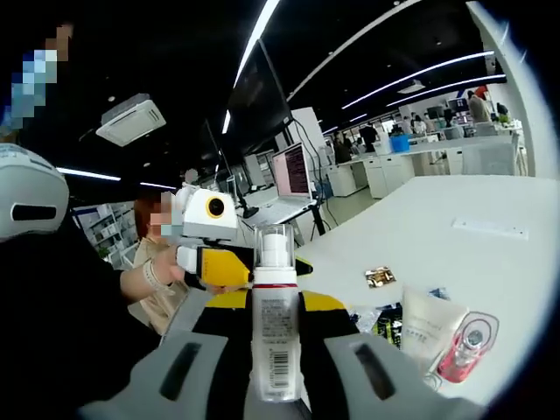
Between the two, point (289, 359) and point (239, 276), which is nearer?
point (289, 359)

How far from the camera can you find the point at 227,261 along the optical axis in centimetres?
12.7

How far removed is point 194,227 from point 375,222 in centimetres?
62.9

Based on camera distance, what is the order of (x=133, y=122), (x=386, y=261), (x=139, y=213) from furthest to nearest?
1. (x=133, y=122)
2. (x=139, y=213)
3. (x=386, y=261)

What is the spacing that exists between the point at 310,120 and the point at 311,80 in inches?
50.81

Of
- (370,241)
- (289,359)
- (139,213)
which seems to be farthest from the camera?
(139,213)

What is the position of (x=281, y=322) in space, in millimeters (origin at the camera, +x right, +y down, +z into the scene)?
(2, 65, 91)

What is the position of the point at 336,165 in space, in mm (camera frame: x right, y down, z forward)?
(1185, -884, 3530)

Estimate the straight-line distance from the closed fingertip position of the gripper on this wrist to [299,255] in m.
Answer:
0.505

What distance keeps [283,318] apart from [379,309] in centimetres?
28.8

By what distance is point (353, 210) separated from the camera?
2786 mm

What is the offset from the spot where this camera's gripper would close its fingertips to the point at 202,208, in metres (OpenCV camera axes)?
(-0.103, -0.056, 0.083)

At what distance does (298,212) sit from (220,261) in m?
0.562

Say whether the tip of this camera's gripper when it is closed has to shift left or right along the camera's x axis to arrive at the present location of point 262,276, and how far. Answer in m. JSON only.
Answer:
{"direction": "left", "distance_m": 0.020}

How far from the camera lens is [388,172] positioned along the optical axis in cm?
240.8

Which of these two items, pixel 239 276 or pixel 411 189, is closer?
pixel 239 276

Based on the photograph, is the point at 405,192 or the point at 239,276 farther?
the point at 405,192

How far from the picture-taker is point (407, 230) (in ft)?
1.558

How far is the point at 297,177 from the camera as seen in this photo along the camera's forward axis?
756 mm

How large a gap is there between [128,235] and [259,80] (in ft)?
16.978

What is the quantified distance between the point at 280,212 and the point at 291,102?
14.274 feet

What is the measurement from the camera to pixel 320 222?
2.957 feet

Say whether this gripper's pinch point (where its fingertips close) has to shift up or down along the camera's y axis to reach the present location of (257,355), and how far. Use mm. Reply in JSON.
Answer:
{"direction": "down", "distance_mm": 31}

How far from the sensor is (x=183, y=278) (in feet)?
0.716

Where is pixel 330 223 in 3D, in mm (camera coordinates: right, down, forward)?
(788, 212, 2690)

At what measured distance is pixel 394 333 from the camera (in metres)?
0.202

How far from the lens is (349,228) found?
2.182 ft
